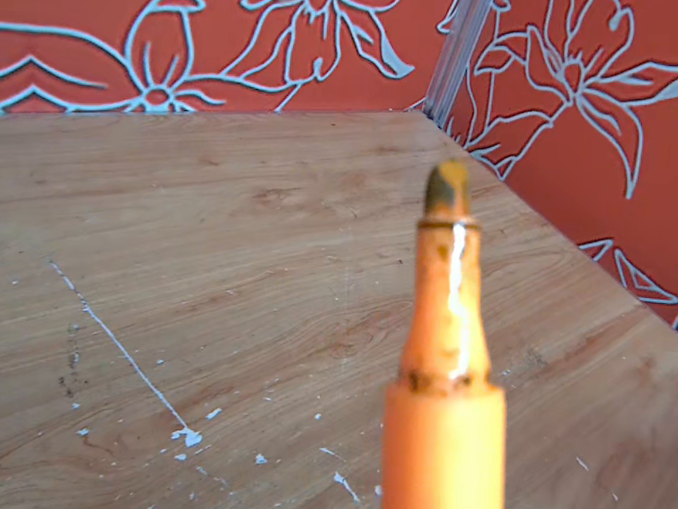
straight-line distance the orange pen seen at (x=443, y=490) to the point at (x=550, y=362) = 47 cm.
measured distance the point at (x=223, y=446) to the point at (x=185, y=162) = 31 cm.
est. distance the point at (x=359, y=501) to the point at (x=100, y=87) = 49 cm.
the orange pen seen at (x=443, y=490) depth = 6 cm.
camera range to the point at (x=100, y=87) = 60 cm.
depth at the point at (x=448, y=142) = 79 cm.
greater camera distance (the point at (x=359, y=501), the point at (x=645, y=26)) = The point at (x=645, y=26).
